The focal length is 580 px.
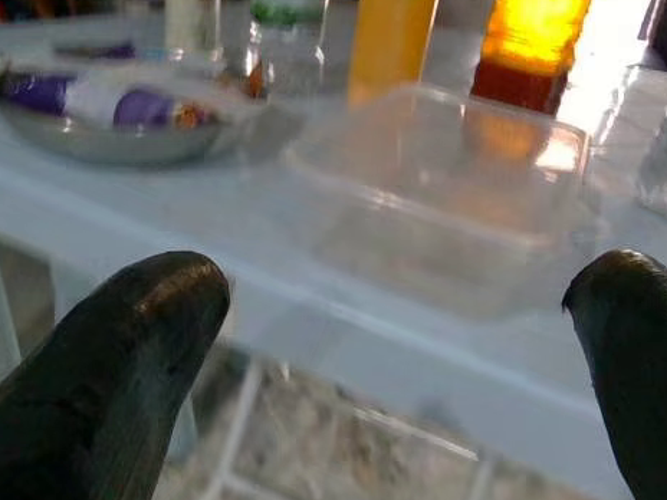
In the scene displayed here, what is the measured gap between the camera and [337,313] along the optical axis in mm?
234

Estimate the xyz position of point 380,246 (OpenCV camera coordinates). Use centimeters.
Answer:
(2.0, -0.1, 24.5)

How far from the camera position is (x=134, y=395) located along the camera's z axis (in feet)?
0.23

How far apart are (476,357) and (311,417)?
3.015 feet

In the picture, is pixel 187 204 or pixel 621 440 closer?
pixel 621 440

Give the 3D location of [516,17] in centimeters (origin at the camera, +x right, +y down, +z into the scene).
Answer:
(11.8, -15.0, 37.4)

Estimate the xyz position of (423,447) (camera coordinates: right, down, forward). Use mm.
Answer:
(163, 358, 1058)

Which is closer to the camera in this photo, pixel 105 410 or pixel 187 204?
pixel 105 410

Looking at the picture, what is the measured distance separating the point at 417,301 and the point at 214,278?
0.15m

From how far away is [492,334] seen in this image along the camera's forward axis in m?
0.23

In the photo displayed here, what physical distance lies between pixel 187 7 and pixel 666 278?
0.46 metres

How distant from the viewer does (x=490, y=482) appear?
684mm

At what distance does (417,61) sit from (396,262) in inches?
8.61

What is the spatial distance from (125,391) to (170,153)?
0.25 metres

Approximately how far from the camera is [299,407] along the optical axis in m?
1.11

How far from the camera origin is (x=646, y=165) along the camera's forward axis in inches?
14.81

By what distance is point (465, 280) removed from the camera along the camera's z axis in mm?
237

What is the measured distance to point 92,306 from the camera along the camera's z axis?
0.08 m

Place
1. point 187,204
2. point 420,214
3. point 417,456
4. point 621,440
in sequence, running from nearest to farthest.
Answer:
point 621,440
point 420,214
point 187,204
point 417,456

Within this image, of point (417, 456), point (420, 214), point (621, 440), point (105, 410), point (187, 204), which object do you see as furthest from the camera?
point (417, 456)

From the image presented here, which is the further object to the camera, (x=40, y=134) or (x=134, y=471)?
(x=40, y=134)

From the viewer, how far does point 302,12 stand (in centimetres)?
42.8

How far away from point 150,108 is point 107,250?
82mm
